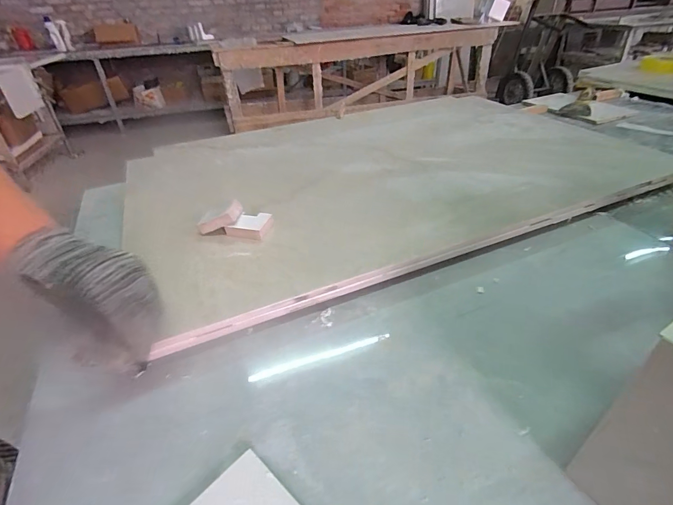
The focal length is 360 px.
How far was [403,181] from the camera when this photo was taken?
58.6 cm

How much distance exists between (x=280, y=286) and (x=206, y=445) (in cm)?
16.3

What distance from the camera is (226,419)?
0.311 metres

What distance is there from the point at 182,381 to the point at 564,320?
395 millimetres

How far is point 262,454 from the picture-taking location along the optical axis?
286 millimetres

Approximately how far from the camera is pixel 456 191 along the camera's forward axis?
1.789 feet

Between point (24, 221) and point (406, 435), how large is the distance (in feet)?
1.149

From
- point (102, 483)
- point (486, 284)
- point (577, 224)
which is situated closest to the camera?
point (102, 483)

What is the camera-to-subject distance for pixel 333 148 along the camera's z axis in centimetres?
71.9

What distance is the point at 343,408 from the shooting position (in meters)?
0.317

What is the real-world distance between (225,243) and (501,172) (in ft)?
1.466

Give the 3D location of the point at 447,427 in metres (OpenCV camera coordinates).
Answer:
(0.092, 0.144, 0.301)

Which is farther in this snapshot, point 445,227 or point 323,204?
point 323,204

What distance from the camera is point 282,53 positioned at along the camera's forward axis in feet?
8.105

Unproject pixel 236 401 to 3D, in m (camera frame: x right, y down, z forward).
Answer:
(-0.089, 0.133, 0.324)

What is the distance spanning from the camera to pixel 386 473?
10.83 inches

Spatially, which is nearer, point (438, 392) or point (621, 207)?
point (438, 392)

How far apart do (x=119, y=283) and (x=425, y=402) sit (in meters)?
0.271

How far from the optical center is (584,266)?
452 millimetres

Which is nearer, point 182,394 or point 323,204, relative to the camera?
point 182,394

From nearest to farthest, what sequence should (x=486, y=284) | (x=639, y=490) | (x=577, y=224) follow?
(x=639, y=490) < (x=486, y=284) < (x=577, y=224)

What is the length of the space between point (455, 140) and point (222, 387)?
24.34 inches

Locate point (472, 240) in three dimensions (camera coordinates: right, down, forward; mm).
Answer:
(171, -15, 455)
